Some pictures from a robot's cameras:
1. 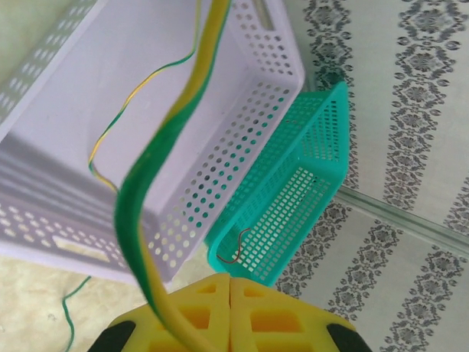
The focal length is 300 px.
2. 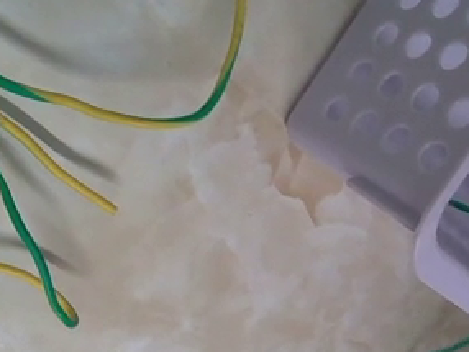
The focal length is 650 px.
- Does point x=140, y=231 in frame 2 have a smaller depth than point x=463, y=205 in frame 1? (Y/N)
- Y
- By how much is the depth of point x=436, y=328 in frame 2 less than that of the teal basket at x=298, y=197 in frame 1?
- 29.2 cm
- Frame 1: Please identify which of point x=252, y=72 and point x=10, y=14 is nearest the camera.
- point x=10, y=14
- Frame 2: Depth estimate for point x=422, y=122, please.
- 18.4 cm
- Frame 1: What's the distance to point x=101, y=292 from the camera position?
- 39.7 cm
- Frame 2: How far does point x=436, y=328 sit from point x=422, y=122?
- 20.7 cm
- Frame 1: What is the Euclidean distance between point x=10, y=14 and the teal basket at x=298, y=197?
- 54.7 cm
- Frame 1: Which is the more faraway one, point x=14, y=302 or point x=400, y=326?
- point x=400, y=326
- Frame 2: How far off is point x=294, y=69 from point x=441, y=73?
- 6.1 cm
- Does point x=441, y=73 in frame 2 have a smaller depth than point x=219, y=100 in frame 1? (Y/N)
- Y
